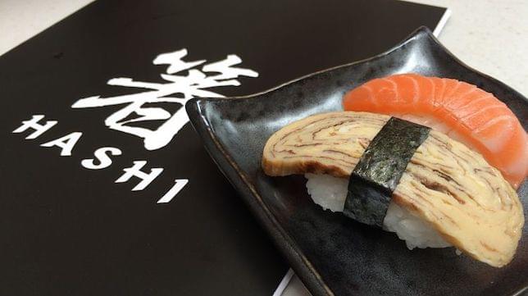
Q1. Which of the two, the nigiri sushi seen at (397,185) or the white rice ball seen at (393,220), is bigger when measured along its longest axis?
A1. nigiri sushi

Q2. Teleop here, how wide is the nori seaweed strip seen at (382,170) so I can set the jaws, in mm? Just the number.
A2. 13

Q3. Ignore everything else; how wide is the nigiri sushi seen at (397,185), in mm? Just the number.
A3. 33

